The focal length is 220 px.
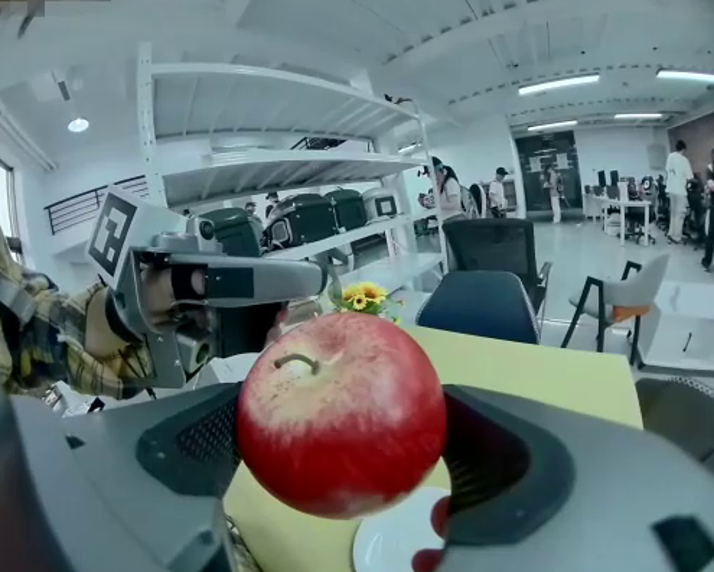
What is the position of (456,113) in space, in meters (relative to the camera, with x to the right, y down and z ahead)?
(2.149, -3.607, 3.670)

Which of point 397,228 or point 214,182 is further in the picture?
point 397,228

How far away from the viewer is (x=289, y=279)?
142 mm

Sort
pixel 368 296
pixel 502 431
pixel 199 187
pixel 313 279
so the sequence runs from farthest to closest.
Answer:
pixel 199 187 → pixel 368 296 → pixel 313 279 → pixel 502 431

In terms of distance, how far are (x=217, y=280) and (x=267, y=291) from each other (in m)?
0.034

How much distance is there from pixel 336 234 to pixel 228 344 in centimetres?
100.7

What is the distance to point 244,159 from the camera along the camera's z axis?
69.5cm

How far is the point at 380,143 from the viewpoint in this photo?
6.586ft

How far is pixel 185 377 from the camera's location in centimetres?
13.2

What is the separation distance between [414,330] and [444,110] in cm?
462.0

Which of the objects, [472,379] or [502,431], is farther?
[472,379]

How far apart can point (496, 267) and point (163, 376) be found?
1.338 meters

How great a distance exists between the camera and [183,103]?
640 millimetres

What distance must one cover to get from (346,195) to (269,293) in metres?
1.220

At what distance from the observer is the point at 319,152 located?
92.5 centimetres

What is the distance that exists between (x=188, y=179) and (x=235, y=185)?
43.7 cm

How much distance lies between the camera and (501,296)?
27.33 inches

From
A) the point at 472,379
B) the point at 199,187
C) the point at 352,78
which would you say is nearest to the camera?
the point at 472,379

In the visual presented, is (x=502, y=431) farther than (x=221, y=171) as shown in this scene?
No

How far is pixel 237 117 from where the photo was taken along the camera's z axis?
96.9 centimetres

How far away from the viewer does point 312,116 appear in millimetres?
1243

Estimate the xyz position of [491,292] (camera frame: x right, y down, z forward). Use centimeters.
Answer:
(48.1, 2.5, 72.1)

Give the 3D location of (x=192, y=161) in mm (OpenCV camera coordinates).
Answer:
(-558, -428, 566)
